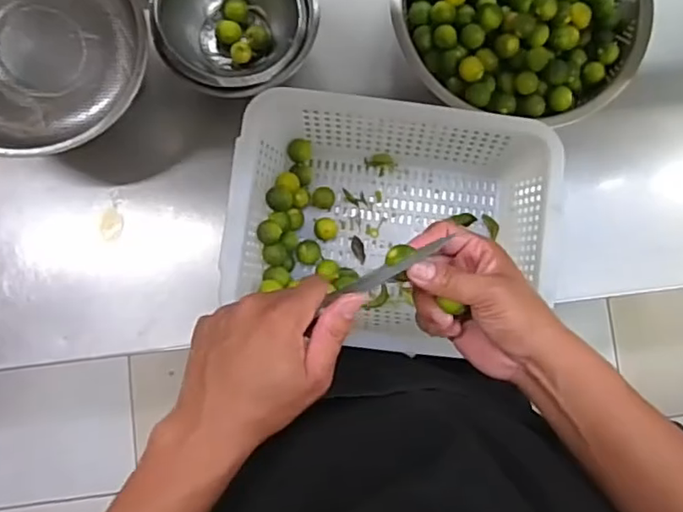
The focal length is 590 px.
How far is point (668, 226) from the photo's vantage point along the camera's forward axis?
0.735m

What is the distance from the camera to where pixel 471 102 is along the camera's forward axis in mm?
601

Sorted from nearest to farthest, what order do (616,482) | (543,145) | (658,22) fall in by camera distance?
(616,482), (543,145), (658,22)

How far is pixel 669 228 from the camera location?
2.410 feet

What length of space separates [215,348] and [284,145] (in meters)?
0.289

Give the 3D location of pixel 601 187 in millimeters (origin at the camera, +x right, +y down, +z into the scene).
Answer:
(353, -93, 770)

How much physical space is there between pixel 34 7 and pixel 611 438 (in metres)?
0.678

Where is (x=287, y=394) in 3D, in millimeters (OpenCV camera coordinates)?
(-35, 93, 403)

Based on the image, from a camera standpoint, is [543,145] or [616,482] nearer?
[616,482]

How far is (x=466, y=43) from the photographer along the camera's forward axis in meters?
0.609

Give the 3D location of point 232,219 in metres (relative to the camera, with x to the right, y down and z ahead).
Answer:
(-0.103, -0.035, 0.575)

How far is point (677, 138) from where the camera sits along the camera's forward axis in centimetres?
71.8

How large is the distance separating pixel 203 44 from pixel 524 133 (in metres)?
0.363

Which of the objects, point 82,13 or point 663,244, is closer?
point 82,13

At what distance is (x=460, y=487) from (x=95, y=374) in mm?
1314

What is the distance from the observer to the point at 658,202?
2.424ft

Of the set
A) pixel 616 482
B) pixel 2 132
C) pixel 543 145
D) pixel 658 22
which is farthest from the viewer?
pixel 658 22

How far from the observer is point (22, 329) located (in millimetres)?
674

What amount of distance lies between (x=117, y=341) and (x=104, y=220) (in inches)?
5.26

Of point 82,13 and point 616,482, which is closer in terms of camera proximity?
point 616,482

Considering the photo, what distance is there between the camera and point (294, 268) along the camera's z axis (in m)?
0.651

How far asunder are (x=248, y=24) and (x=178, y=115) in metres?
0.148

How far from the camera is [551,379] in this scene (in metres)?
0.422
